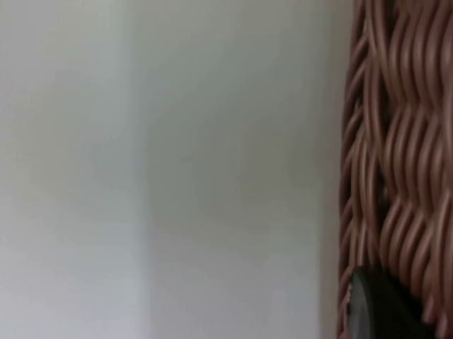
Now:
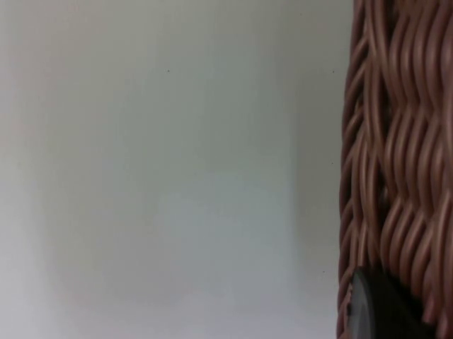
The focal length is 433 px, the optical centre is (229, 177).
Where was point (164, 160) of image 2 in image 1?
[166, 281]
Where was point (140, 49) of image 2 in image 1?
[135, 127]
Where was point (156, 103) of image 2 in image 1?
[157, 202]
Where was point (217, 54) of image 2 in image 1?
[247, 130]
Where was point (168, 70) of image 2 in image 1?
[175, 156]
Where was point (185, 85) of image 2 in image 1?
[199, 174]
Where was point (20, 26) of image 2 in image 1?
out of view
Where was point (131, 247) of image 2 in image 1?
out of view
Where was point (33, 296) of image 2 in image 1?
out of view
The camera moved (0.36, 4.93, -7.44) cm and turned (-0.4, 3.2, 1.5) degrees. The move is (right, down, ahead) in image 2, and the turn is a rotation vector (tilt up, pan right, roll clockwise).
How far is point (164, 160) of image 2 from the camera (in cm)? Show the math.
In image 1: (166, 281)
Lens distortion: small
With the camera's turn undone = (166, 281) rotated by (0.4, -3.2, -1.5) degrees = (144, 281)
Parallax in y = 281 − 160 = 121 px
Pixels from centre = 281 − 177 = 104 px
Depth = (focal length × move down − pixels from centre × move ahead) / parallax = (433 × 4.93 − 104 × (-7.44)) / 121 = (2134.69 − (-773.76)) / 121 = 2908.45 / 121 = 24.0 cm
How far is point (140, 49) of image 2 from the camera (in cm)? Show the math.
In image 1: (135, 127)
Lens distortion: small
With the camera's turn undone = (135, 127) rotated by (0.4, -3.2, -1.5) degrees = (108, 126)
Parallax in y = 126 − 49 = 77 px
Pixels from centre = 126 − 177 = -51 px
Depth = (focal length × move down − pixels from centre × move ahead) / parallax = (433 × 4.93 − (-51) × (-7.44)) / 77 = (2134.69 − 379.44) / 77 = 1755.25 / 77 = 22.8 cm
